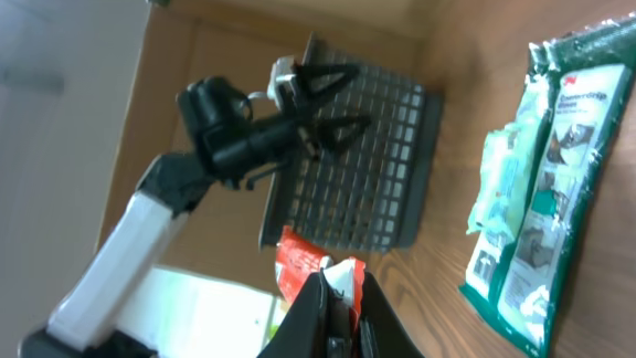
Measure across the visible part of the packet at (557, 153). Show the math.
Physical span ~ 29.7 cm
Edge pixels: (500, 333), (598, 25)
Span in the image = sqrt((598 - 500)**2 + (333 - 25)**2) = 323 px
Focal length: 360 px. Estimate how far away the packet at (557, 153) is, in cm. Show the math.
Distance = focal length * physical span / span in the image = 360 * 29.7 / 323 = 33.1 cm
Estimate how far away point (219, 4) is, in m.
1.055
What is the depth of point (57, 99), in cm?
245.4
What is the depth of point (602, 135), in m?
0.280
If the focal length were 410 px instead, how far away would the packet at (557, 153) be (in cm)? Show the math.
Distance = focal length * physical span / span in the image = 410 * 29.7 / 323 = 37.7 cm
